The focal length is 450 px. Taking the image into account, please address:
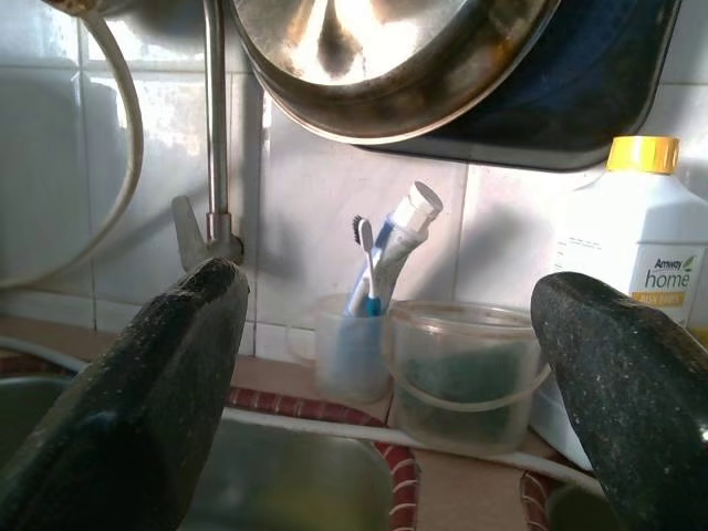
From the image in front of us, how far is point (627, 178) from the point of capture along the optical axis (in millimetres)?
290

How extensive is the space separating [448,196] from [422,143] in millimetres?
56

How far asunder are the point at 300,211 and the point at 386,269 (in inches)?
4.87

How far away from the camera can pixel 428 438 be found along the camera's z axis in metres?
0.31

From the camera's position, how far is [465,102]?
0.31 m

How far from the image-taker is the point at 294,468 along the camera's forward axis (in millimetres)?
361

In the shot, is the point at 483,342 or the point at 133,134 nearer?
the point at 483,342

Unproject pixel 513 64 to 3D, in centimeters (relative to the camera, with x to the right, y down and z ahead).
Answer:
(10.8, -13.0, 29.3)

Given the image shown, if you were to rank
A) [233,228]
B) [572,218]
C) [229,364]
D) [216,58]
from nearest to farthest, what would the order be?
[229,364], [572,218], [216,58], [233,228]

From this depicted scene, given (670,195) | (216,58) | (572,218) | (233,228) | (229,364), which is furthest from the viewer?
(233,228)

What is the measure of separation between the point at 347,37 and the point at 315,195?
146mm

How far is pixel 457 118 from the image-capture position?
33.3 centimetres

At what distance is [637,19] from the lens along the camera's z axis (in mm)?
289

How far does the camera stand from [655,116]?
13.58 inches

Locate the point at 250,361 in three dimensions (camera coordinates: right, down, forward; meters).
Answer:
(-0.101, 0.102, 0.444)

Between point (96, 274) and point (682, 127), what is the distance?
56.4 cm

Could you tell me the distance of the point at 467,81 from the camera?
304 mm

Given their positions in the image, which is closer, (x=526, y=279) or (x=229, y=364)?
(x=229, y=364)

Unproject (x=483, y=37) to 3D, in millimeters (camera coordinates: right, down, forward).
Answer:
(86, -144, 286)

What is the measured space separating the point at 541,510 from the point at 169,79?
0.47m

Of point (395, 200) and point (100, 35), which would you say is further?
point (395, 200)

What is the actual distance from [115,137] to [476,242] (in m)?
0.37

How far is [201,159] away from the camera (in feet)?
1.41
